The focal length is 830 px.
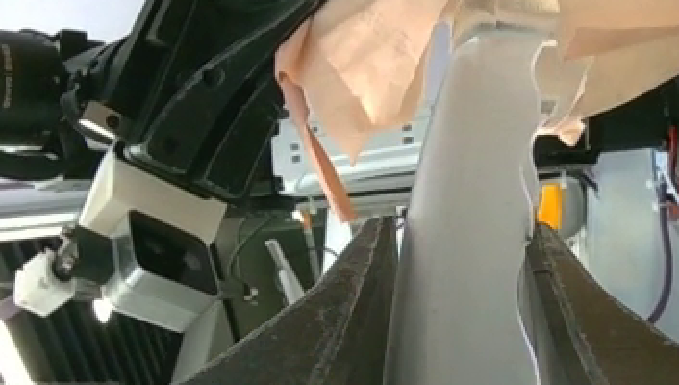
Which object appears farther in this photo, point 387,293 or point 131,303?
point 131,303

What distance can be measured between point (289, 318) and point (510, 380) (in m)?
0.037

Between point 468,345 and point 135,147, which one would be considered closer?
point 468,345

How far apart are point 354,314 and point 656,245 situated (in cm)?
69.1

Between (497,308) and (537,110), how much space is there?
1.73 inches

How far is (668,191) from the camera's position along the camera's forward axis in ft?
2.176

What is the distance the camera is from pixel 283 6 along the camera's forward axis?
350 mm

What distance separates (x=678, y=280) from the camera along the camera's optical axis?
0.669 m

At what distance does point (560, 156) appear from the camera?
0.613 metres

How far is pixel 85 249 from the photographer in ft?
1.201

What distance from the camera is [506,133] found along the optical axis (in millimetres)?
148

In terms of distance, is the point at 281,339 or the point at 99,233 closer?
the point at 281,339

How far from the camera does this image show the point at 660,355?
0.083 meters

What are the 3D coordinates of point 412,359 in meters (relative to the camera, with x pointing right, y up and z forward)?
(0.011, -0.024, 0.123)

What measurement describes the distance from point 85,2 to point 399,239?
87.5 centimetres

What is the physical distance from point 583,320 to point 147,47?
1.025 ft

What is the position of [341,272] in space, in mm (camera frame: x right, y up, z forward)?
(1, -11, 118)

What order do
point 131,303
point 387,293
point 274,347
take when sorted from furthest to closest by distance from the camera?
point 131,303 → point 387,293 → point 274,347

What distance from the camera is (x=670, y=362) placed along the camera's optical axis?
3.16 inches

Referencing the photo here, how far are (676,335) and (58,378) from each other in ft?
11.537

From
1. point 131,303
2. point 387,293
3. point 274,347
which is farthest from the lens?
point 131,303

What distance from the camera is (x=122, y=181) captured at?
0.371 meters

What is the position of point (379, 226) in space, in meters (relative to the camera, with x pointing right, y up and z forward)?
(0.007, -0.005, 0.140)
